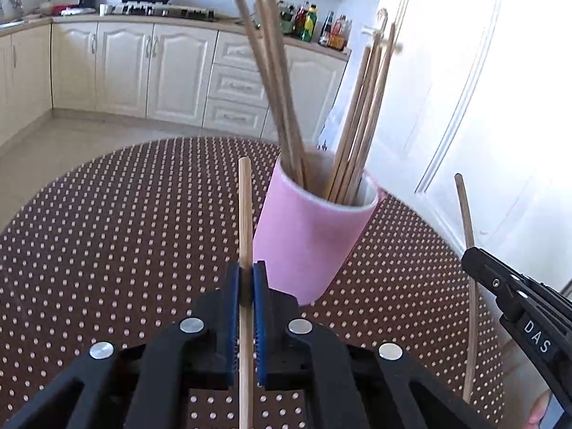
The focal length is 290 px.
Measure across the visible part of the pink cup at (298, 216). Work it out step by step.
Real size ≈ 7.6 cm
Endpoints: (266, 197), (352, 249)
Size in the image = √((352 - 266)² + (249 - 197)²) = 100 px
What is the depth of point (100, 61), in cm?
159.3
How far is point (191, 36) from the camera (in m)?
1.526
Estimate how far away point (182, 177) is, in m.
0.354
